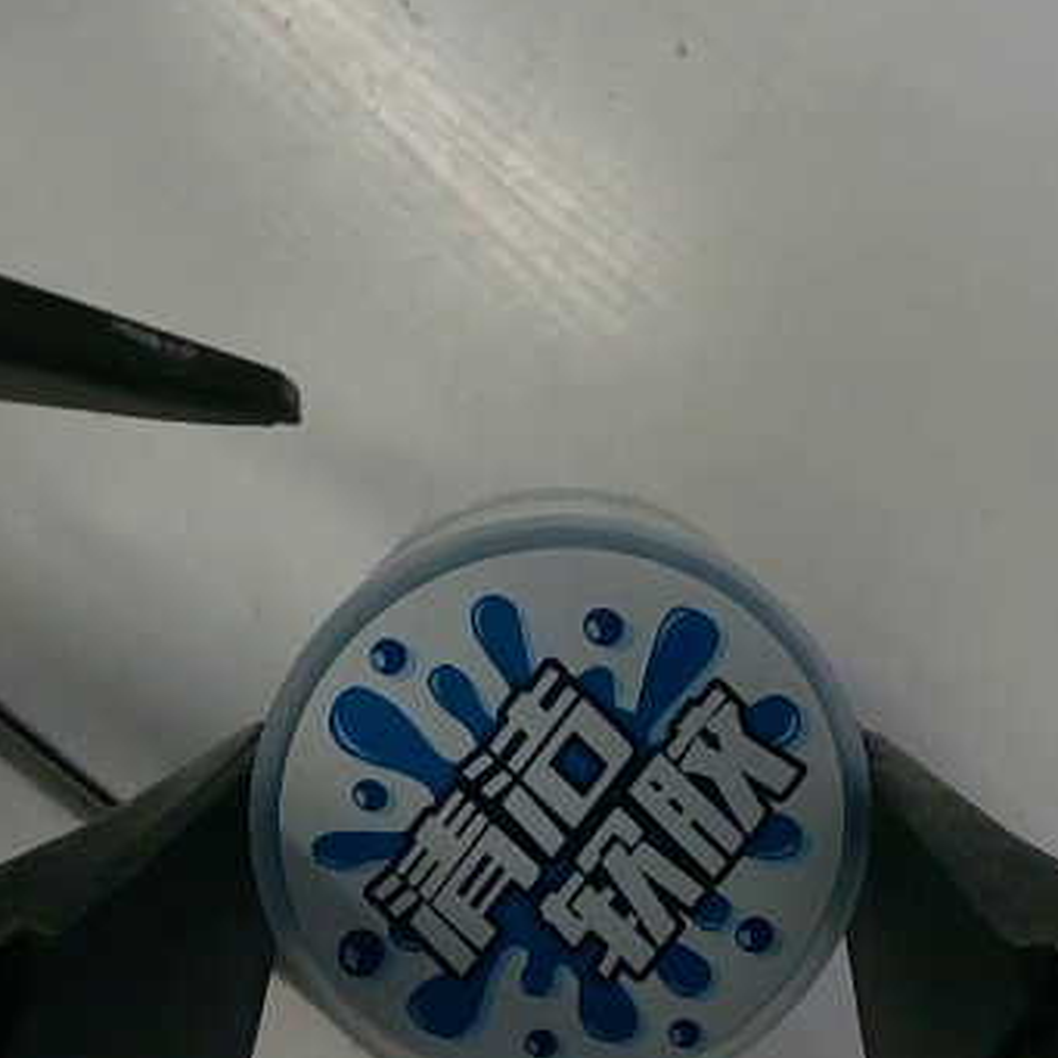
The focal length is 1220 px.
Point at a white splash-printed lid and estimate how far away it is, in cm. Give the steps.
Position in the image: (560, 780)
Edges: (346, 1026), (772, 600)
Size in pixels = √((772 - 346)² + (1026 - 600)²) = 602 px
True size ≈ 6.2 cm
Depth = focal length × true size / size in pixels = 1220 × 6.2 / 602 = 12.6 cm
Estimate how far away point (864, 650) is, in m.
0.363
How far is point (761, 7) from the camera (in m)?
0.336
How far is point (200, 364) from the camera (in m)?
0.145
